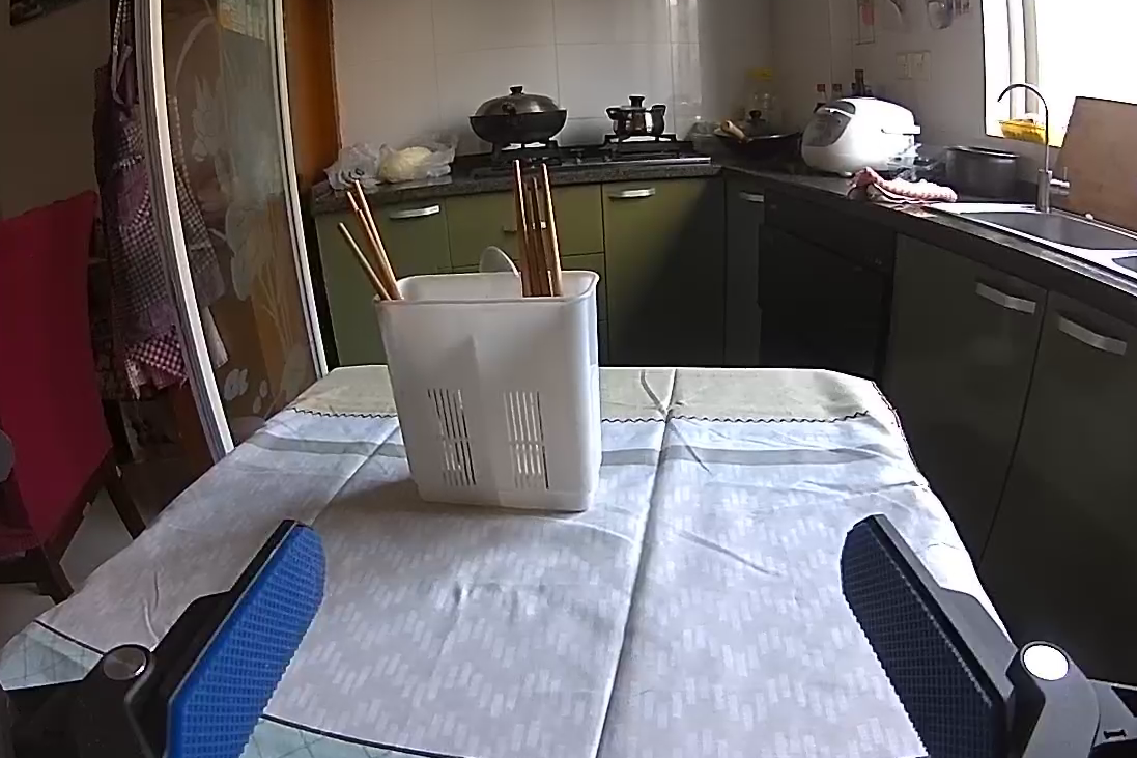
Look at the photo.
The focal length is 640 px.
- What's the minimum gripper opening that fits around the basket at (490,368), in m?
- about 0.140m
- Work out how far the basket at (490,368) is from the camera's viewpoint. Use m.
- about 0.402m
